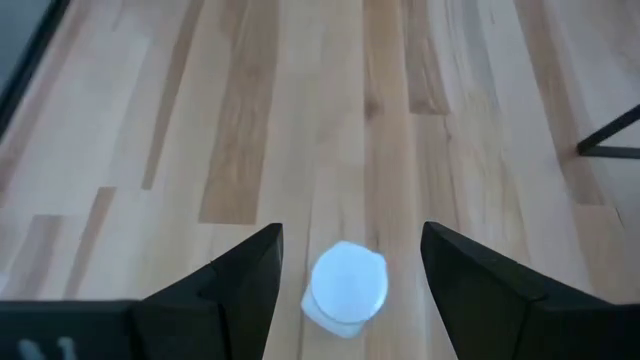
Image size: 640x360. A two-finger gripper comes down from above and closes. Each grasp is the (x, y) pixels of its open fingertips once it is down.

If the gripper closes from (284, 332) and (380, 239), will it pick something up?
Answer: Yes

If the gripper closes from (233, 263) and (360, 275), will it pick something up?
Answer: No

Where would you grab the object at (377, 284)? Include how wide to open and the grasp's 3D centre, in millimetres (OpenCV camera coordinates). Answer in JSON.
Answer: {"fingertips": [[301, 258], [384, 326]], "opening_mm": 61, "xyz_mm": [10, 63, 190]}

